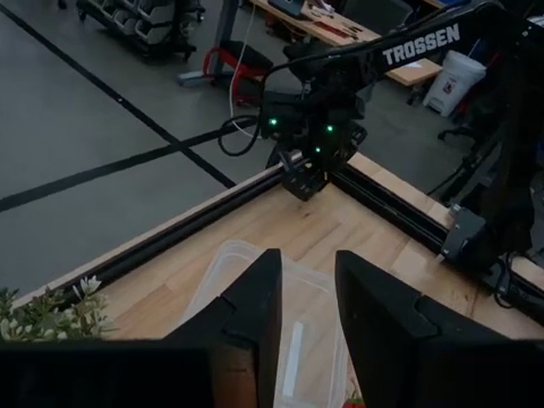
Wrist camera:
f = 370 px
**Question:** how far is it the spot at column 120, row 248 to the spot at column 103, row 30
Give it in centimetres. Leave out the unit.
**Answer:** 369.8

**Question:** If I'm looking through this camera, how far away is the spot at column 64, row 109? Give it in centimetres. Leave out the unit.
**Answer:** 232.4

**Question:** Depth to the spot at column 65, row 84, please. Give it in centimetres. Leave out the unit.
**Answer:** 254.0

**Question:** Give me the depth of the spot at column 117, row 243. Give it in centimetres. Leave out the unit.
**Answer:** 166.7

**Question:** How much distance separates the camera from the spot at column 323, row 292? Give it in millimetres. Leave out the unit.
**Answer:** 523

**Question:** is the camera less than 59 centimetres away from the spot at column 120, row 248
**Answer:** yes

